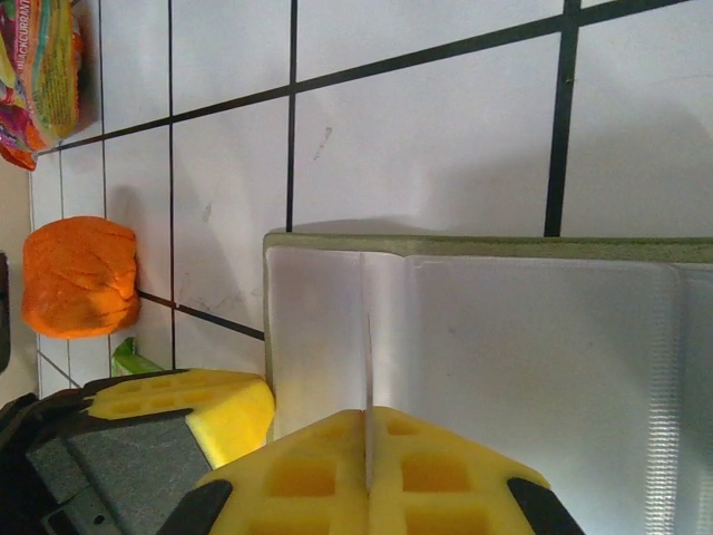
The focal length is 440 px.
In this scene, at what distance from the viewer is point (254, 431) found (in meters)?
0.166

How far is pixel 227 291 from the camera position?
20.6 cm

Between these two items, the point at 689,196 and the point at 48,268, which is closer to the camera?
the point at 689,196

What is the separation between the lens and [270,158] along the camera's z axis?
0.584ft

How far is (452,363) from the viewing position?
0.374 ft

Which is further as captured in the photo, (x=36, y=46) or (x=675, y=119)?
(x=36, y=46)

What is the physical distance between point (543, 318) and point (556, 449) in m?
0.030

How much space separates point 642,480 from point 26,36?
374 mm

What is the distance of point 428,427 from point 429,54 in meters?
0.103

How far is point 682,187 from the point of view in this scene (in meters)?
0.089

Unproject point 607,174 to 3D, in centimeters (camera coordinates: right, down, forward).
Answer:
(5.7, -2.2, 9.8)

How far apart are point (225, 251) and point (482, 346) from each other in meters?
0.136

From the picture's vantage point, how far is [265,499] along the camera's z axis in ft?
0.197

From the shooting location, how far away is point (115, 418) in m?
0.144

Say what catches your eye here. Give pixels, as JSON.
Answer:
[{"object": "thin grey credit card", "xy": [368, 361]}]

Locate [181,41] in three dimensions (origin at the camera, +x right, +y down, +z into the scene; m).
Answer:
(-0.088, -0.116, 0.220)

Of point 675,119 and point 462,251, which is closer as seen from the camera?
point 675,119

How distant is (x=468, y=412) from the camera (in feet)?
0.369
